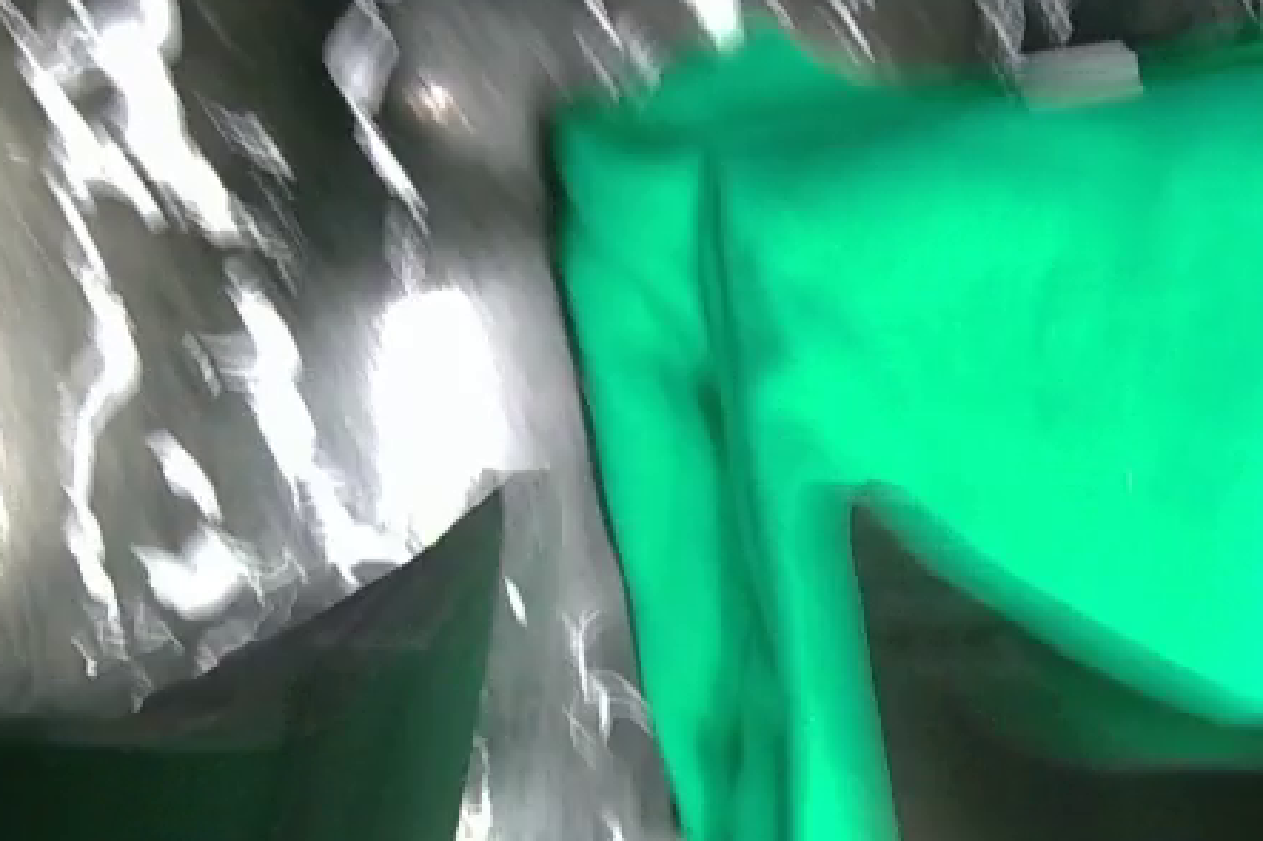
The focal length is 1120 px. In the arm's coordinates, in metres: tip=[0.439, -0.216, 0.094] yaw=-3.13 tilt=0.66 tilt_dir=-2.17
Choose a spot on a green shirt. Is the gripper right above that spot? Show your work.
Green shirt: at (1084, 377)
Going straight down, the gripper lands at: (515, 331)
Error right in the picture ~ 0.110 m
Error up in the picture ~ -0.012 m
Picture right, in the arm's axes = (cos(yaw), sin(yaw)) = (cos(-3.13), sin(-3.13)) = (-1.000, -0.012)
Picture up, in the arm's axes = (-sin(yaw), cos(yaw)) = (0.012, -1.000)
Move = error right * picture right + error up * picture up = 0.110 * (-1.000, -0.012) + (-0.012) * (0.012, -1.000) = (-0.110, 0.011) m
Target = tip + move = (0.439, -0.216) + (-0.110, 0.011) = (0.329, -0.205) m
Distance to move = sqrt((-0.110)**2 + 0.011**2) = 0.111 m
Lined up (within 0.02 m)? 0.111 >= 0.02, so no
